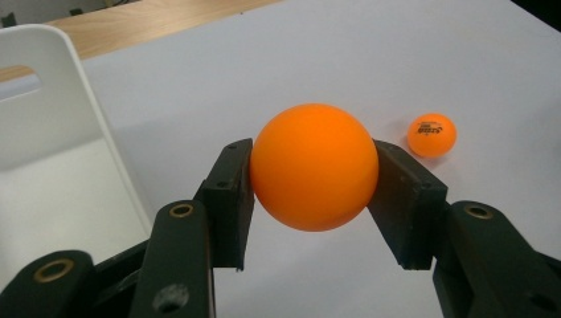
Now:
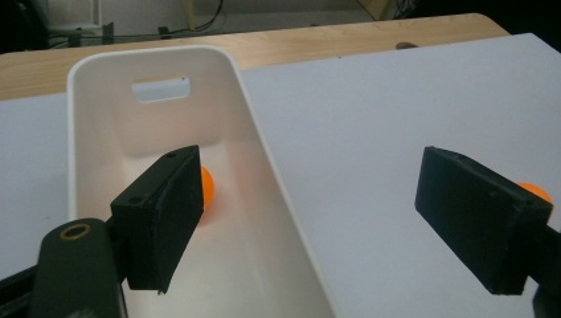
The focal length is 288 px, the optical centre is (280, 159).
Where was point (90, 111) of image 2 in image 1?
out of view
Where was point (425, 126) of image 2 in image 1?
[337, 72]
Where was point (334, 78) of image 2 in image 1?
[236, 38]
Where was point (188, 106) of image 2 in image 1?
[47, 100]
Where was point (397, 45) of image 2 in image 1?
out of view
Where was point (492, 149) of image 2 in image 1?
[406, 83]
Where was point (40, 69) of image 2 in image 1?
out of view
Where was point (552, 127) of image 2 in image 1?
[462, 52]
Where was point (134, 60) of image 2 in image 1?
out of view
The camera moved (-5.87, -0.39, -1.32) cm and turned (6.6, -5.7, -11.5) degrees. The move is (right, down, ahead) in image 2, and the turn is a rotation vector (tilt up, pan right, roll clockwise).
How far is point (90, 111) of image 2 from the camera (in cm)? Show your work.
Match in image 1: out of view, so can't triangulate
Depth by eye ≈ 18.4 cm
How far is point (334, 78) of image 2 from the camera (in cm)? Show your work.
Match in image 1: (236, 38)
Lens distortion: small
With the camera's turn undone = (236, 38) rotated by (-6.6, 5.7, 11.5) degrees = (287, 73)
Disparity in x = 287 - 334 = -47 px
Pixels from centre = 287 - 280 = 7 px
Depth = (focal length * move right - pixels from centre * move ahead) / disparity = (288 * (-5.87) - 7 * (-1.32)) / (-47) = (-1690.56 - (-9.24)) / (-47) = -1681.32 / (-47) = 35.8 cm
